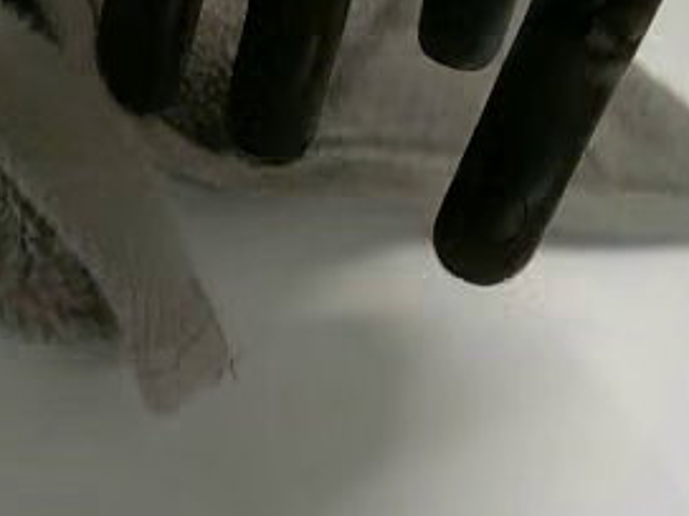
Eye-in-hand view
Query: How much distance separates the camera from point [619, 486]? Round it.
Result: Roughly 19 cm
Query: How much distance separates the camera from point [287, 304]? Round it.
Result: Roughly 18 cm
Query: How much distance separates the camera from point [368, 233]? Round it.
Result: Roughly 20 cm
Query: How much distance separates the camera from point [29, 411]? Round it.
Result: Roughly 14 cm
